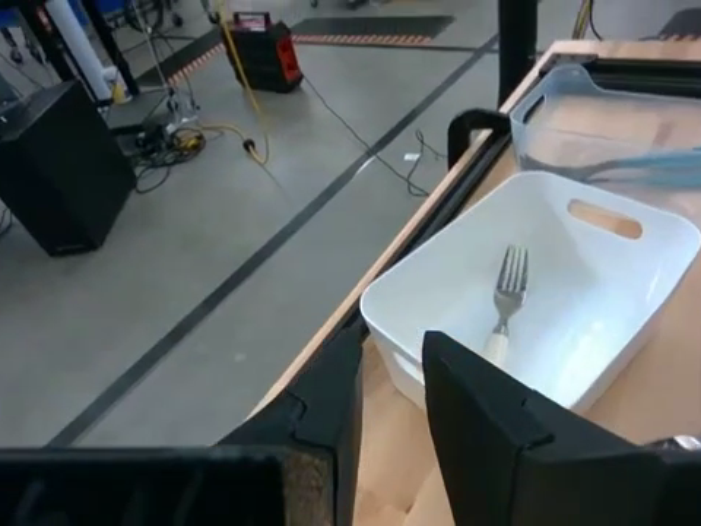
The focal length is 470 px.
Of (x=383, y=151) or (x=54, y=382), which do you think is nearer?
(x=54, y=382)

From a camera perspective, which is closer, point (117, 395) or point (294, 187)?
point (117, 395)

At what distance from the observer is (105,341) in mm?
1677

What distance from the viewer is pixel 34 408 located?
151.5 centimetres

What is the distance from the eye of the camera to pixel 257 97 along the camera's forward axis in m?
3.044

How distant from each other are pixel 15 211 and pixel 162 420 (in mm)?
1205

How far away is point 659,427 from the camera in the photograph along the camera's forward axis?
28.9 centimetres

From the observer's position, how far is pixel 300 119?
2703mm

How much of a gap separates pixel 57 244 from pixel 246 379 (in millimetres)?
1234

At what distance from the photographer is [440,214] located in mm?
462

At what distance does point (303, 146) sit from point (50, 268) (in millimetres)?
1310

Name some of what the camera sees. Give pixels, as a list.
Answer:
- clear bin (638,108)

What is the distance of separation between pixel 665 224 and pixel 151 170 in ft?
8.740

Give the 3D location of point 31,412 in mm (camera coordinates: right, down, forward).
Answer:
(-1027, 482, 1501)

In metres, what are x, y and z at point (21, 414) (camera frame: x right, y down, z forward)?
(-1.063, 0.488, 1.505)

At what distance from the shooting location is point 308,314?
62.31 inches

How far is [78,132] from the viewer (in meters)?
2.095

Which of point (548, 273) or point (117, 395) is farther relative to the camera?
point (117, 395)
